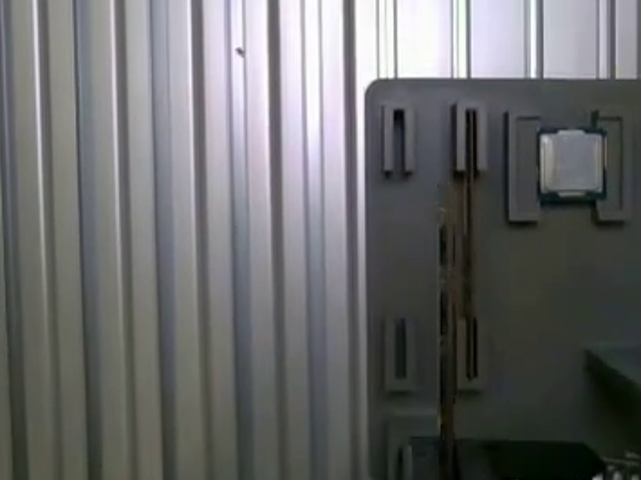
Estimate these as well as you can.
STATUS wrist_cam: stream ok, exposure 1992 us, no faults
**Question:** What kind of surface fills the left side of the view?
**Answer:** ribbed silver-grey metal-looking panel

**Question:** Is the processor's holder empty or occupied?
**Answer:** occupied

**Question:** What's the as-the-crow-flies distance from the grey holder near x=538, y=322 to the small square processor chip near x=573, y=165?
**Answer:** approximately 84 millimetres

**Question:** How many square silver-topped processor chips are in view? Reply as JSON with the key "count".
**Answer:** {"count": 1}

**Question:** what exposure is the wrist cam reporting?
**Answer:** The wrist cam is reporting an exposure of 1992 us.

